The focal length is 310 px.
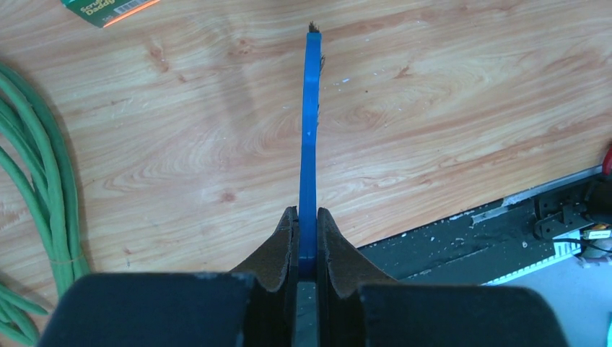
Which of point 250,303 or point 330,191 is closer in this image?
point 250,303

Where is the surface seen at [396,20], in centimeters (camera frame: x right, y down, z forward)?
(10.2, -18.8, 37.4)

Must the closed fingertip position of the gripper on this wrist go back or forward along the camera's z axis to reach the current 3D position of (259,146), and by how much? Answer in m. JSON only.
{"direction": "forward", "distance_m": 0.220}

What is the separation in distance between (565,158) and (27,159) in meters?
0.665

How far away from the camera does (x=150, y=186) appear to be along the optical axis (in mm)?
354

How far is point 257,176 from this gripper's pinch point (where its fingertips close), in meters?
0.235

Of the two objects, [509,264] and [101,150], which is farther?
[509,264]

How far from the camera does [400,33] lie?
14.86 inches

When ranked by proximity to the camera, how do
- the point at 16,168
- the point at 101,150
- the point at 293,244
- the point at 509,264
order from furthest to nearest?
the point at 509,264 → the point at 101,150 → the point at 16,168 → the point at 293,244

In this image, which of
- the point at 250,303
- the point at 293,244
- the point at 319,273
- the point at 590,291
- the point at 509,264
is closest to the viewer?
the point at 250,303

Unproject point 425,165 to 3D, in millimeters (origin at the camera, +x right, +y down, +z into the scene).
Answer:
(151, -14, 414)

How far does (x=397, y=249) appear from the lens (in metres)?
0.426

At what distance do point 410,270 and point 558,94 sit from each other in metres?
0.324

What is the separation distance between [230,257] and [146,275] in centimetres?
37.2

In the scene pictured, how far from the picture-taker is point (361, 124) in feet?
1.274

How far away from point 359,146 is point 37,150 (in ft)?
1.126

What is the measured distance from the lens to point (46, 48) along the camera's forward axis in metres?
0.312

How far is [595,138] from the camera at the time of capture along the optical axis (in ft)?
1.503

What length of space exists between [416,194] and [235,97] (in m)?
0.263

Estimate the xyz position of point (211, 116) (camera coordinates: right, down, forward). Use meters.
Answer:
(-0.114, -0.068, 0.353)

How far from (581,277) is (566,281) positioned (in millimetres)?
28

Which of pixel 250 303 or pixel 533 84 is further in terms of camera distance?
pixel 533 84

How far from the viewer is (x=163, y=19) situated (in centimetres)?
32.8

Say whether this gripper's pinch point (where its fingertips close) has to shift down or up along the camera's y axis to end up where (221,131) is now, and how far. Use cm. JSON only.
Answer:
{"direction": "up", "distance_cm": 6.9}

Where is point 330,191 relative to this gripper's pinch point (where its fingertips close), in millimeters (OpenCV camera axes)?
(26, 1, 246)

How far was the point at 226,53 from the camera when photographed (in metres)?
0.345

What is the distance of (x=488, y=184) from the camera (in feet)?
1.436
